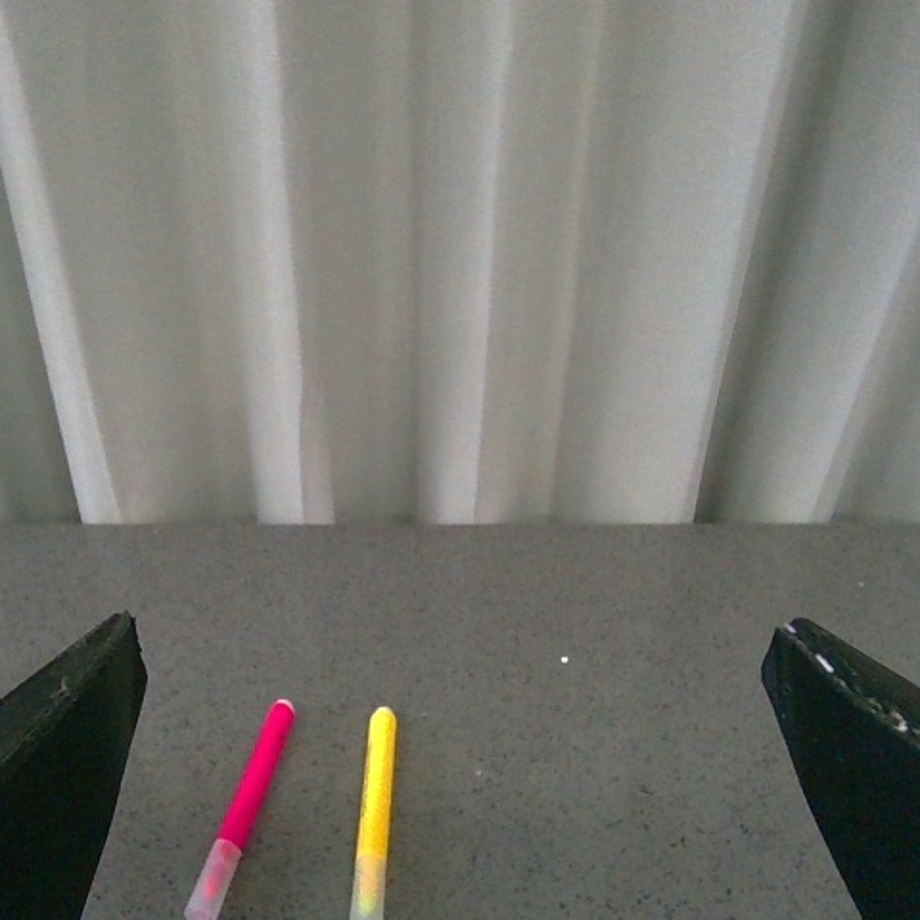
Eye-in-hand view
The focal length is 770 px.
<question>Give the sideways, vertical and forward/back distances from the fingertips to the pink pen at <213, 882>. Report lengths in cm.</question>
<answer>left 8.6cm / down 27.9cm / forward 13.7cm</answer>
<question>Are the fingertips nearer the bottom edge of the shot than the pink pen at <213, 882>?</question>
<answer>no</answer>
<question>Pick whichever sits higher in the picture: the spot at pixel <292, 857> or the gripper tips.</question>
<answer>the gripper tips</answer>
